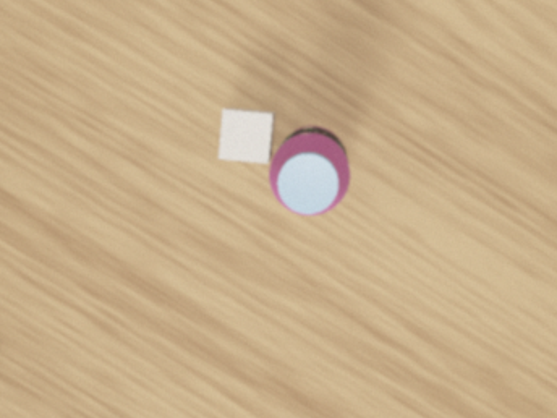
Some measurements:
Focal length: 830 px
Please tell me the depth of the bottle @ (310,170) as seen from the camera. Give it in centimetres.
41.5

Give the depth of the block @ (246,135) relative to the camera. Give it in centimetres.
50.0

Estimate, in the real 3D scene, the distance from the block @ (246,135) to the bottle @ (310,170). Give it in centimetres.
9.5

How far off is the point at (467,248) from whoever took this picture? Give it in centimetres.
53.3

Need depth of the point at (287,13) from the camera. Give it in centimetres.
51.6

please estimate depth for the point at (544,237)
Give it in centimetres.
52.9

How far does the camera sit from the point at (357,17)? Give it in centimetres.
51.3

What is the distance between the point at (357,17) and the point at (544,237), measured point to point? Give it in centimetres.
18.6

